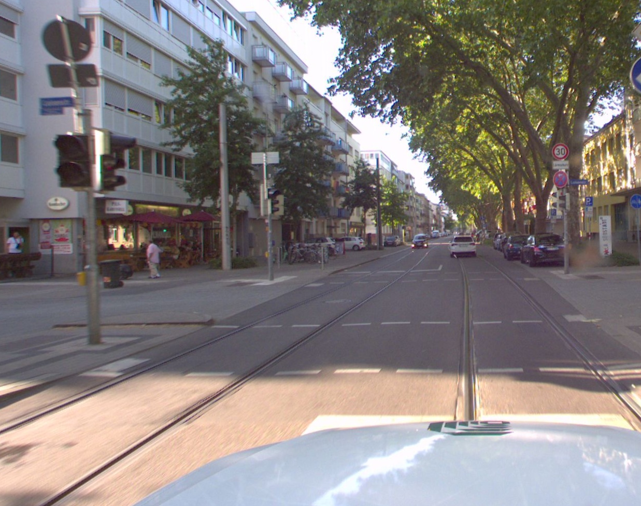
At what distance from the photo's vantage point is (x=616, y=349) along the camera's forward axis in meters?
5.60

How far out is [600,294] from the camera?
10.6m

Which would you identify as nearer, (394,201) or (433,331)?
(433,331)

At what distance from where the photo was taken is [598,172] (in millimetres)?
52021

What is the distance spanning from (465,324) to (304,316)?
3383 mm

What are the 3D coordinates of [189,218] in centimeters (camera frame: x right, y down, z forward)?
(-682, -201, 3156)

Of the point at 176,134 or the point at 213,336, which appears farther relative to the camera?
the point at 176,134

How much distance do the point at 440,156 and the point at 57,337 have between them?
52.1 metres

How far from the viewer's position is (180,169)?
26.0m

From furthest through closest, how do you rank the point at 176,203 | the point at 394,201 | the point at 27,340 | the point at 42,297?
the point at 394,201 > the point at 176,203 > the point at 42,297 > the point at 27,340

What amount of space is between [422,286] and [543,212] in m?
24.9

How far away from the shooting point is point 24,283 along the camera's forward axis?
23.2 metres

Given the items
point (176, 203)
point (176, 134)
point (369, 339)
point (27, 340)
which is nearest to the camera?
point (369, 339)

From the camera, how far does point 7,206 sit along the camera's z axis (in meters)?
26.5

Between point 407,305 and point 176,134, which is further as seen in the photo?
point 176,134

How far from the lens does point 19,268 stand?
943 inches

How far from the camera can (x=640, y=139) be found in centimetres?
3866

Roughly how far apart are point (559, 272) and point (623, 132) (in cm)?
3541

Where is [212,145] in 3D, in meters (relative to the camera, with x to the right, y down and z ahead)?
(-4.83, -5.22, 26.82)

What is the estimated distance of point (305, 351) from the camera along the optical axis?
23.7ft

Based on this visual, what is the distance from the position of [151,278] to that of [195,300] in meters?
8.48

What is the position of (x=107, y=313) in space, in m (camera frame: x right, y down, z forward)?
(-4.33, 1.25, 12.74)

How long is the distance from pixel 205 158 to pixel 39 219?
7206 millimetres
